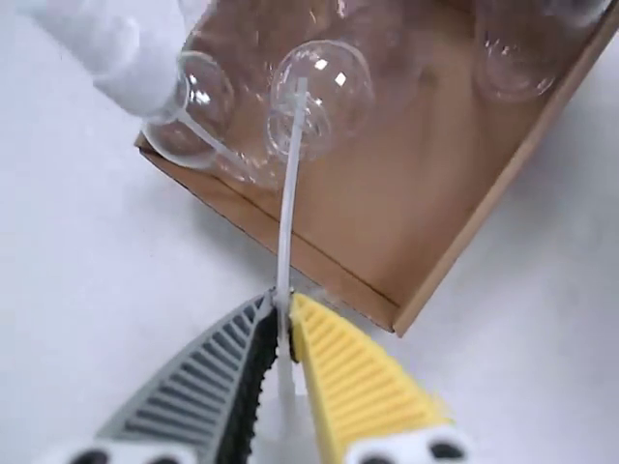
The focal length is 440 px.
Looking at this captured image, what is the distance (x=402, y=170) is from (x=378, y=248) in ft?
0.15

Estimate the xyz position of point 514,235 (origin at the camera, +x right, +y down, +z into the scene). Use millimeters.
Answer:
(103, 2, 220)

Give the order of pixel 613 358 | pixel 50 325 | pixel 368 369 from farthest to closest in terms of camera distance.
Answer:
pixel 50 325 > pixel 613 358 > pixel 368 369

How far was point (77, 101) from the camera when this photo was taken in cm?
29.9

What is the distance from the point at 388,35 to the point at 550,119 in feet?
0.37

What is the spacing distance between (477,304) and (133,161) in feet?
0.74

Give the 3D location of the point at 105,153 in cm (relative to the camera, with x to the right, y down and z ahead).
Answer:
(-13.6, -5.3, 29.1)

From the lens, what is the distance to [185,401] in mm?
87

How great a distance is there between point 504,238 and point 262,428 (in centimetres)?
17.3

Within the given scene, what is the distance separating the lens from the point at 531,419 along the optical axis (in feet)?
0.70

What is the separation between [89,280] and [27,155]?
10.4 centimetres

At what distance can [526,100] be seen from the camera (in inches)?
8.65

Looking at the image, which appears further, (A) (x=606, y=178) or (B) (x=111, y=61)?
(A) (x=606, y=178)

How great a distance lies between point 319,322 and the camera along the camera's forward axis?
0.386ft

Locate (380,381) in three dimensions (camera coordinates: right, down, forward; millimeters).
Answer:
(15, 33, 96)

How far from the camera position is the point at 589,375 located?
0.21 meters

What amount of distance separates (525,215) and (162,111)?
0.580ft

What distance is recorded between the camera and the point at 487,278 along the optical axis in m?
0.22

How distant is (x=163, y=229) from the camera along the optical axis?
0.909ft

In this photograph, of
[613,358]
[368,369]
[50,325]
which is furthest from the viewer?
[50,325]

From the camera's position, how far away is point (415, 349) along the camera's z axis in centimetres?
23.2

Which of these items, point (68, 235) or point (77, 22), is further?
point (68, 235)

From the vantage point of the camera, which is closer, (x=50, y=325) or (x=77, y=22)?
(x=77, y=22)
